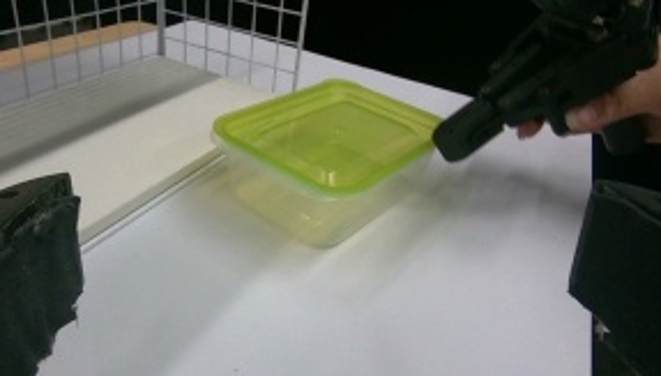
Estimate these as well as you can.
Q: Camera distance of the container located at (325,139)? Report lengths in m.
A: 0.353 m.
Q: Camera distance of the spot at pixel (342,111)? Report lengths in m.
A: 0.380 m.
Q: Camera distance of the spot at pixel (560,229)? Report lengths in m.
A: 0.370 m.
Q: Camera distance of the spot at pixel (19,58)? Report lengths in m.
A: 0.449 m.
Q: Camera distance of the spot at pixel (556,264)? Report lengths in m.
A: 0.333 m.
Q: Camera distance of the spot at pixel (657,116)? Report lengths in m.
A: 0.345 m.
